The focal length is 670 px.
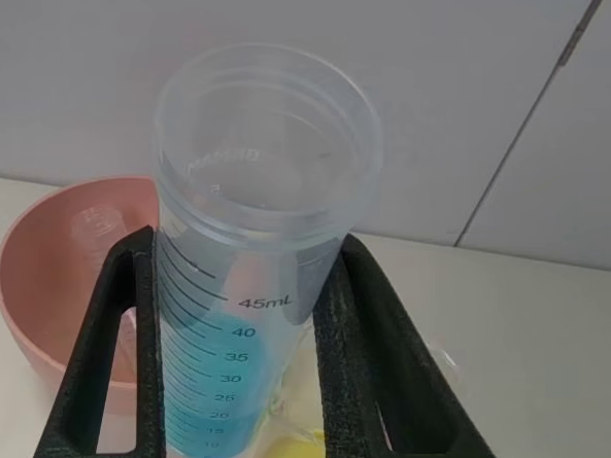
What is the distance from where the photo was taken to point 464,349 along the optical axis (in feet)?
1.51

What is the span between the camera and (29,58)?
399 mm

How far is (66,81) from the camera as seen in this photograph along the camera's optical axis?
1.354ft

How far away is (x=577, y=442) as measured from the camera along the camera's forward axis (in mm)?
429

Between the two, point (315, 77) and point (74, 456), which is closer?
point (74, 456)

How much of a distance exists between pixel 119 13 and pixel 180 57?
1.77 inches

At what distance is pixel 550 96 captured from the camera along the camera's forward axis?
0.44 meters

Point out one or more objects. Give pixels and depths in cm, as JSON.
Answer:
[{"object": "graduated tube", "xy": [234, 358], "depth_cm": 12.3}]

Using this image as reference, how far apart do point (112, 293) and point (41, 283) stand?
0.929 ft

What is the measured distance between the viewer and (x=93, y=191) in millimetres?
381

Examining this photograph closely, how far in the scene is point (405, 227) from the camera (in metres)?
0.52

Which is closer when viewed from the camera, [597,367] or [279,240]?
[279,240]

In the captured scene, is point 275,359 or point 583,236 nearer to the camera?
point 275,359

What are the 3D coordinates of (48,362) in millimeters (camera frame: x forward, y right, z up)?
(287, -117, -61)

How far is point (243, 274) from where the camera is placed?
0.10 meters

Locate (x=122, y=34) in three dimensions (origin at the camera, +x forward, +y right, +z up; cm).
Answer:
(39.2, -11.0, 11.7)

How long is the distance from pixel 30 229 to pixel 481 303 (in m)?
0.31

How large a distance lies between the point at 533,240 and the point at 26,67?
37.9cm
